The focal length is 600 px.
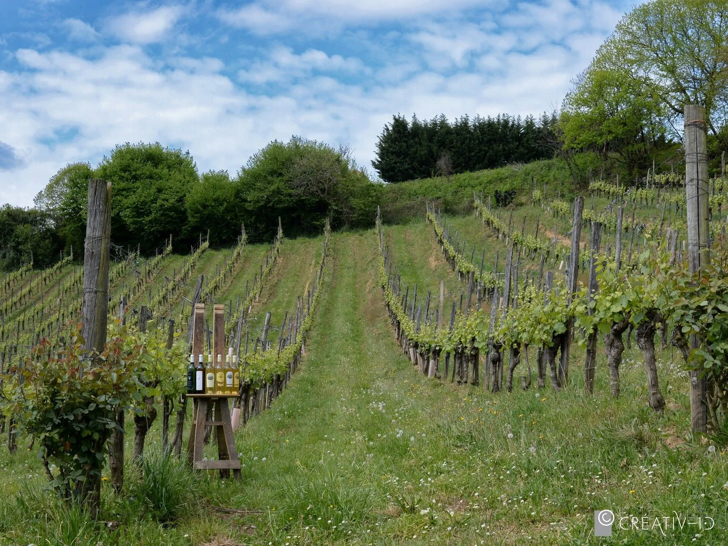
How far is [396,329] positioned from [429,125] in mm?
42676

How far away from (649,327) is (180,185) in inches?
2076

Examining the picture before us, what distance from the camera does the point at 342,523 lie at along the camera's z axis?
4.87 m

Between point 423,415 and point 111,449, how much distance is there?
4.51 metres

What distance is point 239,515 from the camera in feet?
17.9

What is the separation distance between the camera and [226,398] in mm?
7113

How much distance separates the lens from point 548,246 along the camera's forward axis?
87.2 ft

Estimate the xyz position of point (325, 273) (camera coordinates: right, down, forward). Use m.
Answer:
(-2.38, 0.06, 36.81)

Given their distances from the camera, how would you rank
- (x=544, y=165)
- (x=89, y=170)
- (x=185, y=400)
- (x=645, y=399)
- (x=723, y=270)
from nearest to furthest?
(x=723, y=270) → (x=645, y=399) → (x=185, y=400) → (x=544, y=165) → (x=89, y=170)

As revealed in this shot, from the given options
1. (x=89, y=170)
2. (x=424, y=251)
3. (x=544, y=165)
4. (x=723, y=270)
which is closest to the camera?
(x=723, y=270)

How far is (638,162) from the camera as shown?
42531 mm

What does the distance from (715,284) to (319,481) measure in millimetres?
3890

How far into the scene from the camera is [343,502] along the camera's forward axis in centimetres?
512

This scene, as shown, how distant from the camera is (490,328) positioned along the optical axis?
39.1 ft

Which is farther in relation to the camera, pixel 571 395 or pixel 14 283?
pixel 14 283

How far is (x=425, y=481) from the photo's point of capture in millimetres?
5797

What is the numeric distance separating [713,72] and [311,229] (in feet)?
98.9

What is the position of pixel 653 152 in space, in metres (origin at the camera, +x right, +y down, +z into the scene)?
(20.40, -8.45, 42.34)

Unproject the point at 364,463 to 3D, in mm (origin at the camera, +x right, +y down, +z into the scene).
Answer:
(2, 2110, 6660)

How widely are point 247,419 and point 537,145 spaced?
50.8m

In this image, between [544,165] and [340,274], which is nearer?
[340,274]

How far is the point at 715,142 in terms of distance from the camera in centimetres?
3553

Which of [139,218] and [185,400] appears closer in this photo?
[185,400]
